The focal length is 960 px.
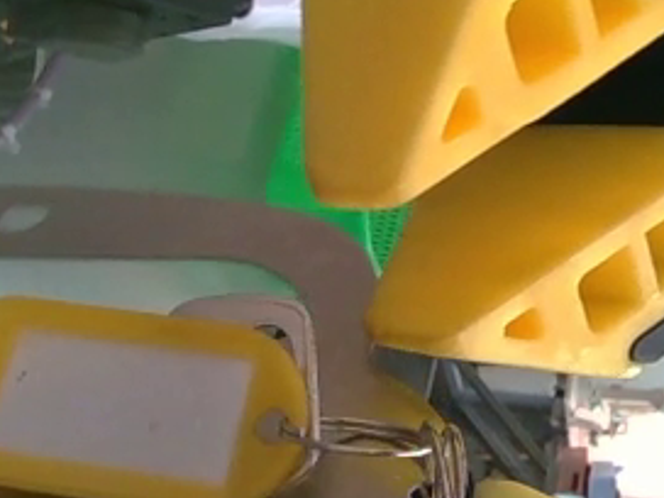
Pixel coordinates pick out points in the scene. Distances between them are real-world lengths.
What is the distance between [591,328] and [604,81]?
0.174 feet

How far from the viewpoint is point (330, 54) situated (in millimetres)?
115

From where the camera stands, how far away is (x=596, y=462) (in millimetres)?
3246

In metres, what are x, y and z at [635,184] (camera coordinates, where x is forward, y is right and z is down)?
(0.134, 0.044, -0.009)

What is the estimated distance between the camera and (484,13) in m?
0.104

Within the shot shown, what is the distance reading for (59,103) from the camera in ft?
1.701

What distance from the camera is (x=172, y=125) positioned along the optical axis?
0.625 meters

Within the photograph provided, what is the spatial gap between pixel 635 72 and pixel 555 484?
320.2 cm

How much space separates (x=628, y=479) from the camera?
357.3 centimetres

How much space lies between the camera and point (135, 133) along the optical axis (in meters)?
0.586

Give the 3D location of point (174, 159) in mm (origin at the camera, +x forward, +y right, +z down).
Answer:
(632, -100, -58)

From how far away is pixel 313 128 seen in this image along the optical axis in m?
0.116

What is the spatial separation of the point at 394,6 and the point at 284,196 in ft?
2.088

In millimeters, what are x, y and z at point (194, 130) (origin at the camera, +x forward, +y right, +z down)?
(652, -90, -80)

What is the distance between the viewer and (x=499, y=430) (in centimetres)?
367.7
